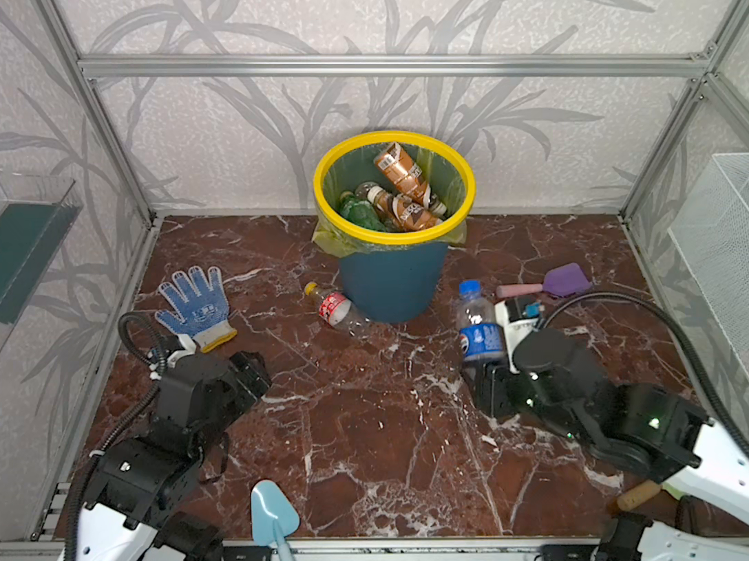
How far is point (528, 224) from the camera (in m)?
1.226
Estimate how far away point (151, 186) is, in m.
1.219
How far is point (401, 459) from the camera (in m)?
0.866
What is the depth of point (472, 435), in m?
0.892
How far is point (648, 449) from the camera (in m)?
0.466
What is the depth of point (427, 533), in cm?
79.0
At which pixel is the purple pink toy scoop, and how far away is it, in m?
(565, 280), 1.106 m
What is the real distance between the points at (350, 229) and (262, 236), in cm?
46.2
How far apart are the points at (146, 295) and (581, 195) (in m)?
1.052
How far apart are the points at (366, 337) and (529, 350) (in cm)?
51.8
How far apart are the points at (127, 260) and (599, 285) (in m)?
1.087
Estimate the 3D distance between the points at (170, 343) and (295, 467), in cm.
33.6
